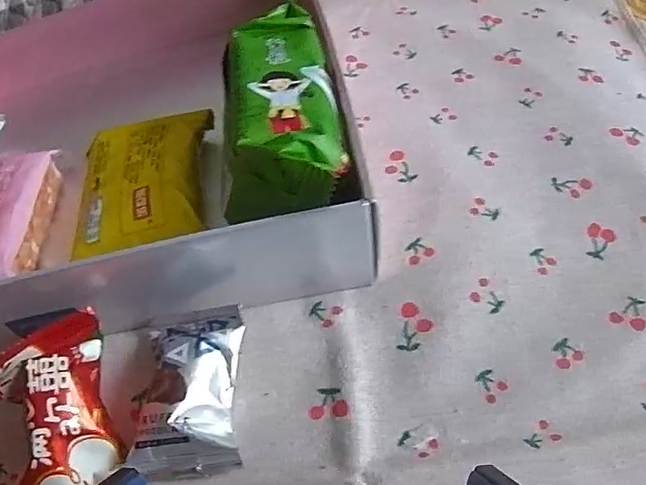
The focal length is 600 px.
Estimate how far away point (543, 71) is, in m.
0.273
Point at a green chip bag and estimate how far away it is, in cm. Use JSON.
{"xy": [287, 148], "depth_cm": 18.5}
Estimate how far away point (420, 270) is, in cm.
22.2
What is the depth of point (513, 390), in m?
0.195
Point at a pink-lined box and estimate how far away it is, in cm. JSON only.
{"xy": [135, 54], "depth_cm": 32.0}
